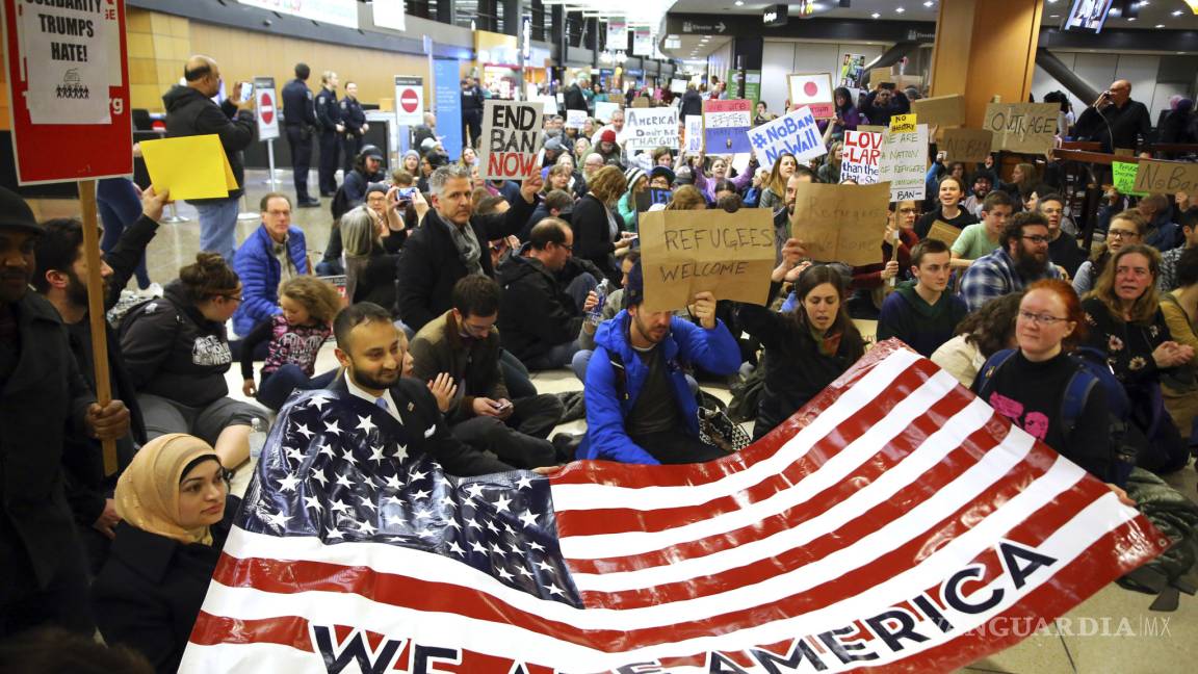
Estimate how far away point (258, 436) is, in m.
5.109
